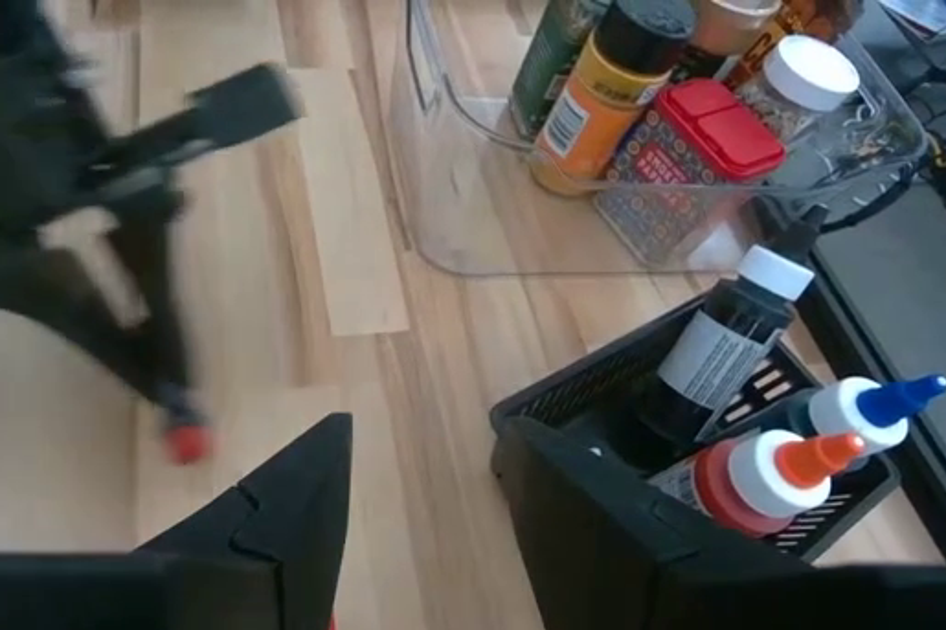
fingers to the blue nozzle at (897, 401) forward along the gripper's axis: 88 mm
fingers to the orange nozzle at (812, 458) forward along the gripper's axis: 65 mm
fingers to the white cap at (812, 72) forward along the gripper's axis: 231 mm
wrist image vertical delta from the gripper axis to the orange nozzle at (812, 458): down: 47 mm
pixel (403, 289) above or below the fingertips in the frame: above
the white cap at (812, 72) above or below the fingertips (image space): above
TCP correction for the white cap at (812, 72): right: 206 mm, up: 75 mm
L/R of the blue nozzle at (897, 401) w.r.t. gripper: right
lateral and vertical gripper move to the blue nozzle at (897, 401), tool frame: right: 167 mm, down: 38 mm
